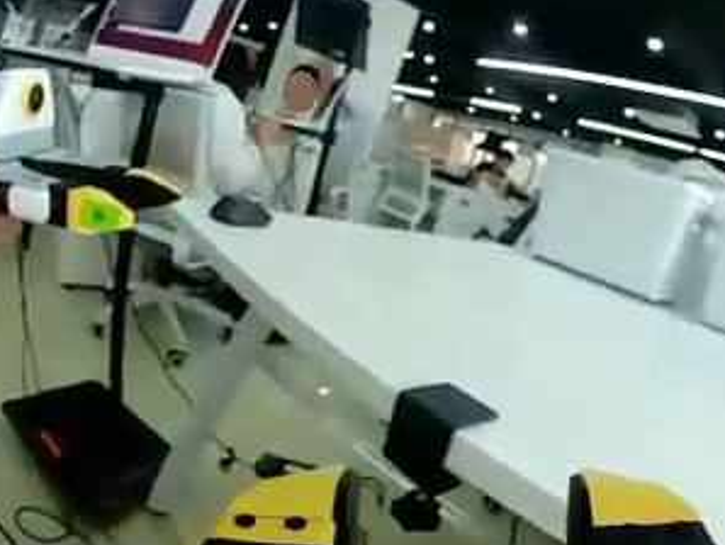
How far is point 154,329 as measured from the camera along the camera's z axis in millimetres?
1900

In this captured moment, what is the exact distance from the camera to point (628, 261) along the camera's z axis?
40.83 inches

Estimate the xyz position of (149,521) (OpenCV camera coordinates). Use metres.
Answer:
(-0.505, 0.559, 0.999)

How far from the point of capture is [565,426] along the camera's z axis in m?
0.335

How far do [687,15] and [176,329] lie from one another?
4.253 meters

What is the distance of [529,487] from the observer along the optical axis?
0.260 metres

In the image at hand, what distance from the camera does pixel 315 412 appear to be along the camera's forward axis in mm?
1745

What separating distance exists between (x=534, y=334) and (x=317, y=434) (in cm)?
118.8

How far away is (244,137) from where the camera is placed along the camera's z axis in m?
1.882

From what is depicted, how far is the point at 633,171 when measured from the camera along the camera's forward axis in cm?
100.8

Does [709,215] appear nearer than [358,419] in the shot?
Yes

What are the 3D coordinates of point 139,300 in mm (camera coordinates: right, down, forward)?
(-879, 122, 1888)

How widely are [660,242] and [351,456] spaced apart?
3.561ft

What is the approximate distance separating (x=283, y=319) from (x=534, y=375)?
8.89 inches

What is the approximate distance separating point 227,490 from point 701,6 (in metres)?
4.334

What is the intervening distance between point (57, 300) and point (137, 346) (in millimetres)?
460

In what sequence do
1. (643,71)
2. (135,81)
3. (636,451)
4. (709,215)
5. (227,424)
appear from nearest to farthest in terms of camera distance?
(636,451) → (135,81) → (709,215) → (227,424) → (643,71)

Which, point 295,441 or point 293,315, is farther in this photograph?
point 295,441

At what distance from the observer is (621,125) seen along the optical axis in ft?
14.448

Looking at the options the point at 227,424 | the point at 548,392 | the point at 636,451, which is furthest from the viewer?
the point at 227,424

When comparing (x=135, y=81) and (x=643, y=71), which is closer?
(x=135, y=81)

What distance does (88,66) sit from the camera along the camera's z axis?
2.123 feet

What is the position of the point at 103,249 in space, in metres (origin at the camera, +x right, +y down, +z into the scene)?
(-1.120, -0.072, 2.008)
